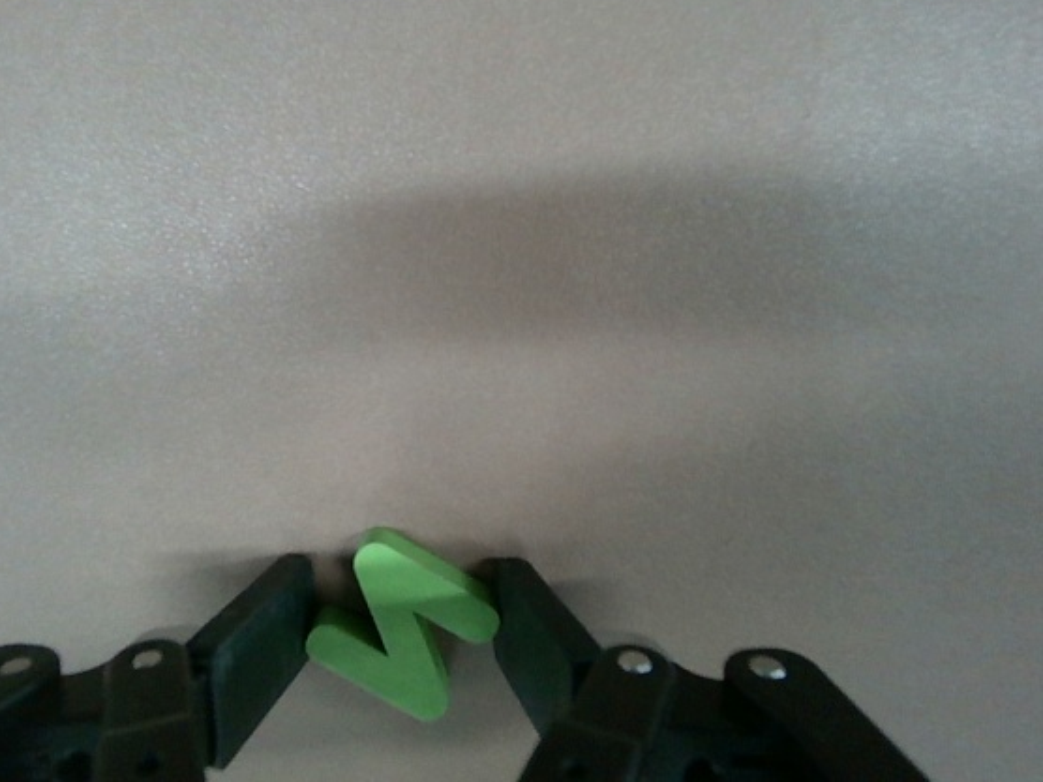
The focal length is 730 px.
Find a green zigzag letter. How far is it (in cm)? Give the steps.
Location: (415, 589)
Edges: (368, 690), (444, 561)
Size in pixels = √((444 - 368)² + (690 - 561)²) = 150 px
True size ≈ 3.1 cm
Depth = focal length × true size / size in pixels = 730 × 3.1 / 150 = 15.1 cm
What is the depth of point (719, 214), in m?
0.138
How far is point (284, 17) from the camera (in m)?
0.136
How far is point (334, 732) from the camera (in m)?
0.159
